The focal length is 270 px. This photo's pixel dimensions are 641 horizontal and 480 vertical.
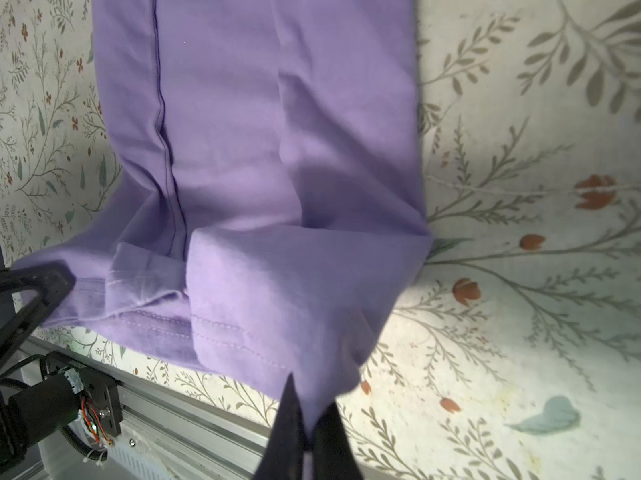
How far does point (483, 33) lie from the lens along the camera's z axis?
4.31 inches

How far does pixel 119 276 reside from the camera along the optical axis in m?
0.136

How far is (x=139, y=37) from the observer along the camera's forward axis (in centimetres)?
18.9

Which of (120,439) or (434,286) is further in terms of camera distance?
(120,439)

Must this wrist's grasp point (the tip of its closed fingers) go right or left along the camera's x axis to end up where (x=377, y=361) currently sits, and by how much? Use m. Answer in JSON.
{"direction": "right", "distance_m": 0.037}

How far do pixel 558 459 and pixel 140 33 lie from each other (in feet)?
1.099

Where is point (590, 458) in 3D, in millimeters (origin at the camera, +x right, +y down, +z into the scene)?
(112, 85, 118)

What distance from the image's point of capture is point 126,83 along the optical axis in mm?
197

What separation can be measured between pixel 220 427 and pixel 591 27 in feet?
1.060

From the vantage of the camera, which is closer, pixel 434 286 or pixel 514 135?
pixel 514 135

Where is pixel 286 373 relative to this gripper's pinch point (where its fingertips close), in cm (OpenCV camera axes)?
(-0.8, -0.4, 0.1)

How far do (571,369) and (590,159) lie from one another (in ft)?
0.258

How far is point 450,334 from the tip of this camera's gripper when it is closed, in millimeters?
79

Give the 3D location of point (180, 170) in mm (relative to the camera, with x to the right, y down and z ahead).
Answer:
(-104, -48, 196)

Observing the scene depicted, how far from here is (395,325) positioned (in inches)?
5.79

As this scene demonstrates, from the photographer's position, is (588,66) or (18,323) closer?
(588,66)

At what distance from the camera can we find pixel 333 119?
0.444 ft

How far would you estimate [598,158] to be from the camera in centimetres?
10.1

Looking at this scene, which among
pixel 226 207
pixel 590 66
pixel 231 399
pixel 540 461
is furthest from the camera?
pixel 231 399

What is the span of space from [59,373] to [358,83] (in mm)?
498

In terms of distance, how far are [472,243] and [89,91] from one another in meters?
0.342

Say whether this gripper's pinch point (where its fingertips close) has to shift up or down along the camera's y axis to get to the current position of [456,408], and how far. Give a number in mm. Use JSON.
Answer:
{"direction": "down", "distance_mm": 31}

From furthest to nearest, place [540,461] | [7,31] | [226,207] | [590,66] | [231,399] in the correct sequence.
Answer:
1. [7,31]
2. [231,399]
3. [226,207]
4. [540,461]
5. [590,66]

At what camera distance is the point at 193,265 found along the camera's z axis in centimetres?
10.6

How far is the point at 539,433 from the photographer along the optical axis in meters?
0.125

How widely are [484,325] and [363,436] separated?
0.099 metres

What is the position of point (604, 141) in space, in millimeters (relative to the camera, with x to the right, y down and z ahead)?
(101, -33, 100)
